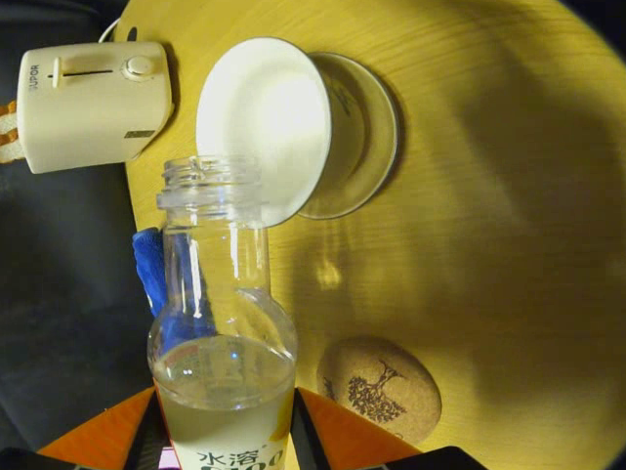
Operator: What distance is the spot at (403,420) from the camera at?
Robot: Maybe 15.0 cm.
Operator: What distance is the spot at (312,408) from the camera at?
Robot: Maybe 10.7 cm.
Operator: What distance is the spot at (92,339) from the camera at?
Robot: Maybe 36.1 cm.
